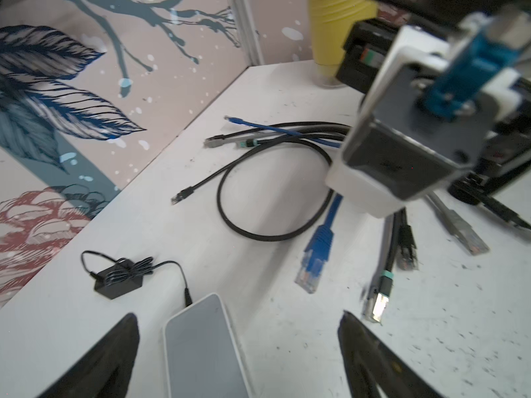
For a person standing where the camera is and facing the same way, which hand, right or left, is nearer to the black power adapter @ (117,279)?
left
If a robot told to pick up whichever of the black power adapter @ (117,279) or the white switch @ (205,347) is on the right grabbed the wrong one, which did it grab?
the black power adapter
